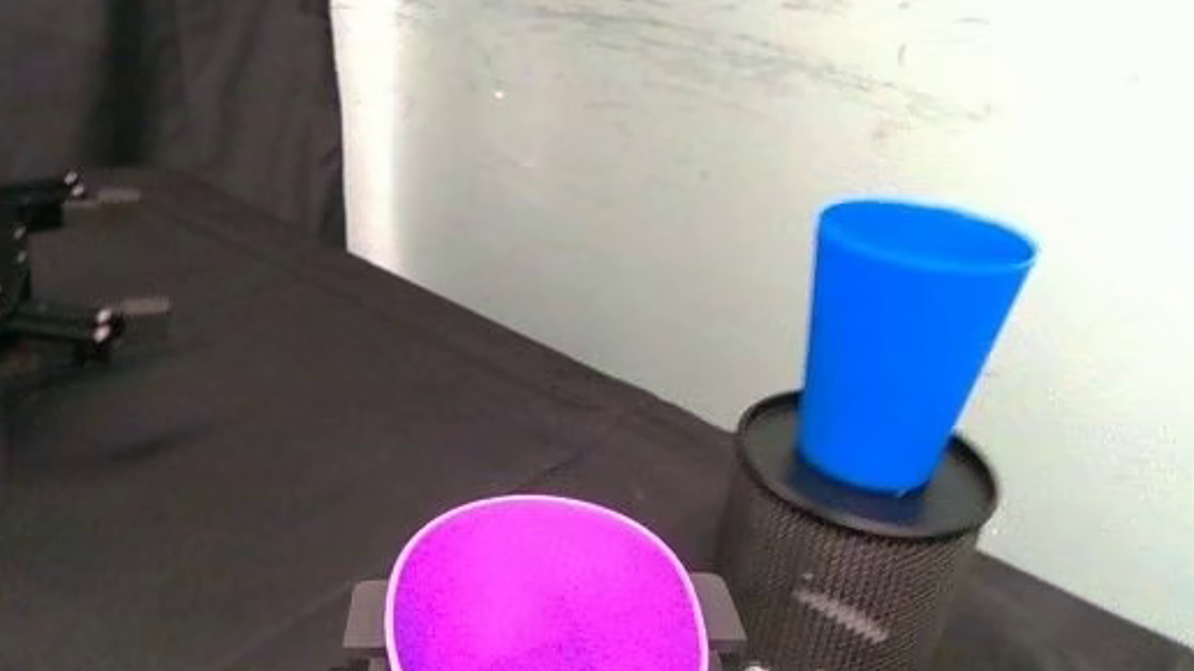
Which is the more distant of the purple cup located at (547,639) and the blue cup located at (917,281)? Answer in a sentence.
Answer:
Comparing how far the purple cup located at (547,639) and the blue cup located at (917,281) are from the camera, the farther is the blue cup.
Q: distance between the blue cup located at (917,281) and the purple cup located at (547,639), in centimetres? Answer in a sentence.
Answer:
The purple cup located at (547,639) lies at a distance from the blue cup located at (917,281) of about 15.7 cm.
Please work out how wide the blue cup located at (917,281) is. I need it in centimetres. Answer in a sentence.
Answer:
A gripper closing on the blue cup located at (917,281) needs an opening of about 5.2 cm.
Determine the length of the blue cup located at (917,281). I need it in centimetres. Answer in a sentence.
Answer:
The estimated length of the blue cup located at (917,281) is 9.6 cm.
